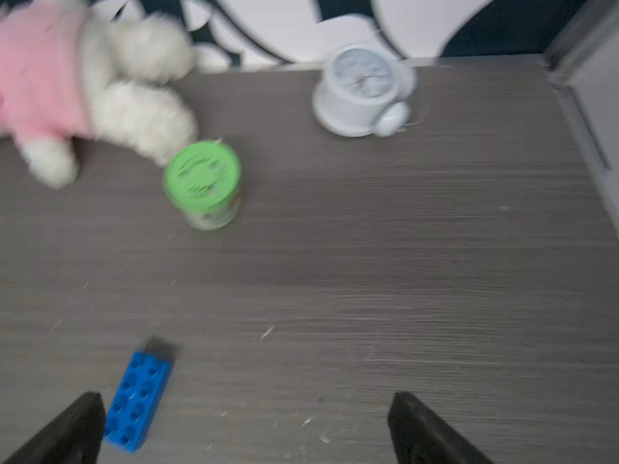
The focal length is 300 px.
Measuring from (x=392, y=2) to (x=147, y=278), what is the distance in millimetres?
407

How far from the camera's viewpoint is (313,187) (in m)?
0.33

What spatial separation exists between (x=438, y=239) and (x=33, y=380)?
0.40m

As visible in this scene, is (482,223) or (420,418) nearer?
(420,418)

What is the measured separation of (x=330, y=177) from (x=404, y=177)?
3.09 inches

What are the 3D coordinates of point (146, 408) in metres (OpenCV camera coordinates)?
(-0.128, 0.130, 0.212)

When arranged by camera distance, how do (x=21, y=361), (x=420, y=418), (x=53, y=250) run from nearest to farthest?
(x=420, y=418) < (x=21, y=361) < (x=53, y=250)

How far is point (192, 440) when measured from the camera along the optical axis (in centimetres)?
22.5

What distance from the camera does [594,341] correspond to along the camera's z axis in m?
0.29

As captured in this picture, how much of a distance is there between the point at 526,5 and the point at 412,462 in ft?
1.57

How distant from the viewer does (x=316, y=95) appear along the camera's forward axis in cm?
35.4

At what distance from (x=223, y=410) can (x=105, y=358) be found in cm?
11.7

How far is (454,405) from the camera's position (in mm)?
258

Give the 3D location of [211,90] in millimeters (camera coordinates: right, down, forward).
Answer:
(-132, -176, 379)

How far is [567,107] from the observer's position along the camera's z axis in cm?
39.7

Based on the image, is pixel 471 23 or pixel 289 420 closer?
pixel 289 420

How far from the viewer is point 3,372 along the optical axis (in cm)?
22.5

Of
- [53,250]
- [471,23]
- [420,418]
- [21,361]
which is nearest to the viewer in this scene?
[420,418]

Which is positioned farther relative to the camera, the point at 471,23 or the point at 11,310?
the point at 471,23

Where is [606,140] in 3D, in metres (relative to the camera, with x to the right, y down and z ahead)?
(0.309, -0.091, 0.379)

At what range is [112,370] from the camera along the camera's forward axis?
0.24m

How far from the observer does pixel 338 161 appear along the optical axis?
0.34 m

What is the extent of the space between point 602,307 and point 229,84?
439mm
